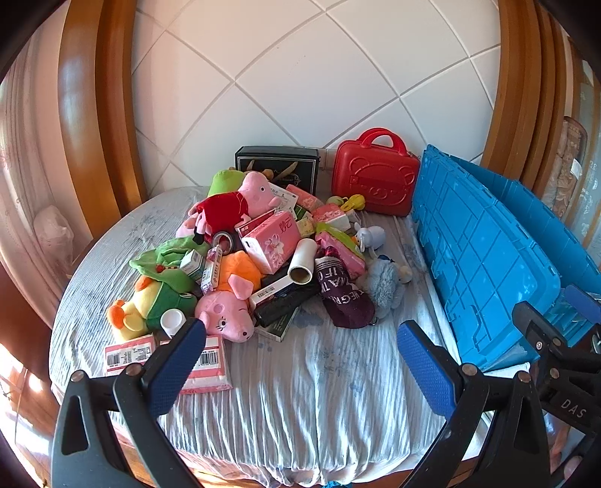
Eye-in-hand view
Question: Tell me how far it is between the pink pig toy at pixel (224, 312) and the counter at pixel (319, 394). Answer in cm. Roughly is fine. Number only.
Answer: 21

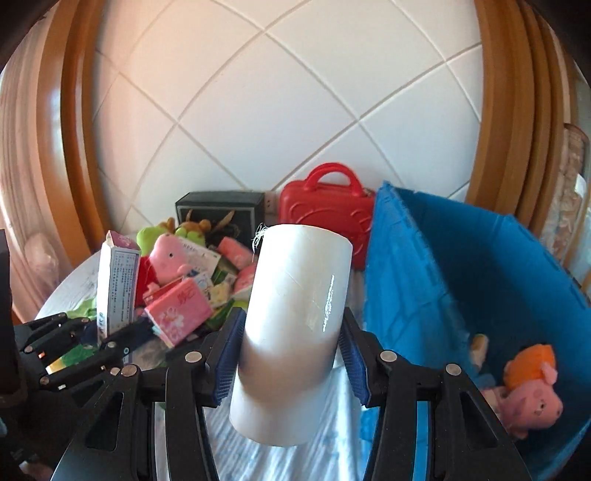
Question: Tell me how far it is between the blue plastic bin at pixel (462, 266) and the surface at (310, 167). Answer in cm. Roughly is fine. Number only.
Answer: 53

